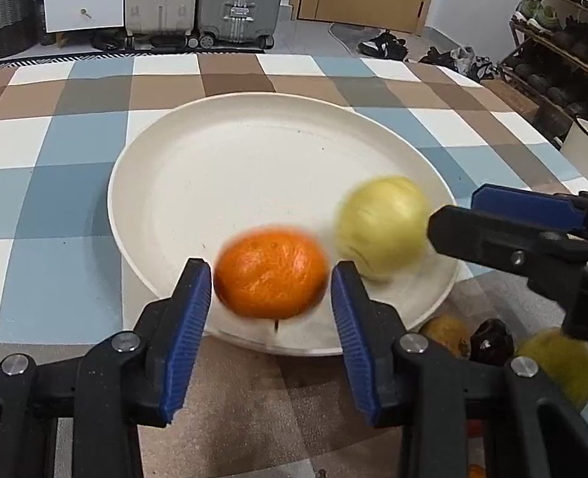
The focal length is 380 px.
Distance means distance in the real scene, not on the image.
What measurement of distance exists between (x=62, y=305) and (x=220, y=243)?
9.9 centimetres

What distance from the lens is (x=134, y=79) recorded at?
0.345 metres

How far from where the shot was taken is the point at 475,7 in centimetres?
187.8

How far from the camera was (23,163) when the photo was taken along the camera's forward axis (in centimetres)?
23.8

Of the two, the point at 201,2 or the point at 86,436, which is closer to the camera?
the point at 86,436

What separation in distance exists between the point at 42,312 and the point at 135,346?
137 millimetres

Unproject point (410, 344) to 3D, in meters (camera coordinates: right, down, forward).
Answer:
(0.026, 0.024, 0.080)

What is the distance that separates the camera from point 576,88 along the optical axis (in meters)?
1.296

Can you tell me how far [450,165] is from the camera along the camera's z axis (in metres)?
0.331

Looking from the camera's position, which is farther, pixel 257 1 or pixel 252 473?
pixel 257 1

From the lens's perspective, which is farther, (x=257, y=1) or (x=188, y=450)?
(x=257, y=1)

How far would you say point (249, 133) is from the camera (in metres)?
0.279

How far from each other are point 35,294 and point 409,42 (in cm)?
256.6

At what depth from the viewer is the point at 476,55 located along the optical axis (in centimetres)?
184.8

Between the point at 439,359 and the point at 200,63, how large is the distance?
1.346 ft

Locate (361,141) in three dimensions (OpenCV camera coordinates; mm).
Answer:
(51, -73, 277)

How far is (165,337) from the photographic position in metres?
0.082
